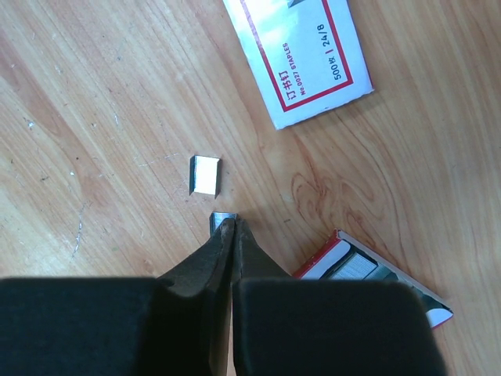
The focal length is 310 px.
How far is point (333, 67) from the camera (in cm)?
10.7
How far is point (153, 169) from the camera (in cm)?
14.8
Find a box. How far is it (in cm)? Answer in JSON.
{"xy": [300, 43], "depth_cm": 10.6}
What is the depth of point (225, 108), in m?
0.132
